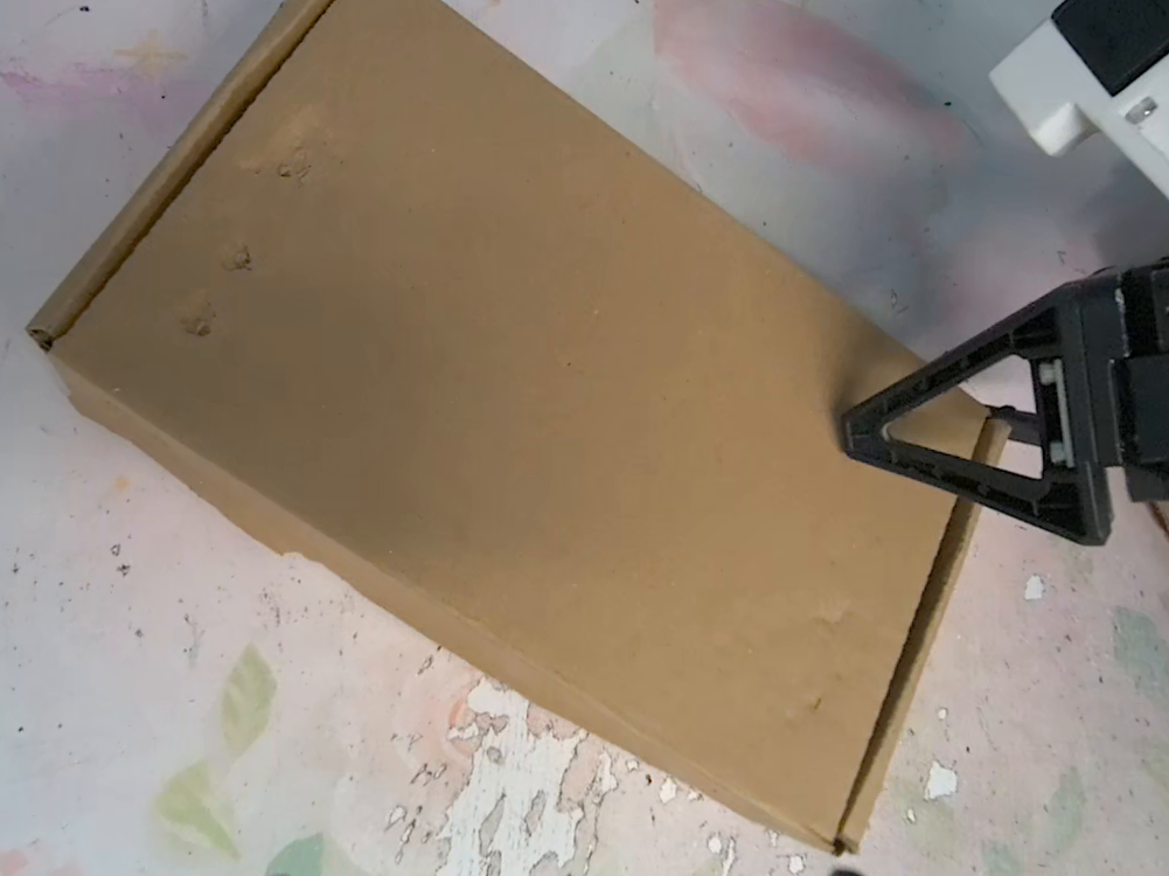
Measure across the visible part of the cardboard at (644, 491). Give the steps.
True size ≈ 28.1 cm
Edge pixels: (177, 144), (910, 689)
Size in pixels = √((910 − 177)² + (689 − 144)²) = 913 px
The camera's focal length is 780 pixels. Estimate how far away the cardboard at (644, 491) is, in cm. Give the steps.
Depth = focal length × true size ÷ size in pixels = 780 × 28.1 ÷ 913 = 24.0 cm
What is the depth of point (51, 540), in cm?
25.3
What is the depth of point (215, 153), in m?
0.24
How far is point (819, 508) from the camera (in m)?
0.27
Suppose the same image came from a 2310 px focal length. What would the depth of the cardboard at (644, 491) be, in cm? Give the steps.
Depth = focal length × true size ÷ size in pixels = 2310 × 28.1 ÷ 913 = 71.1 cm
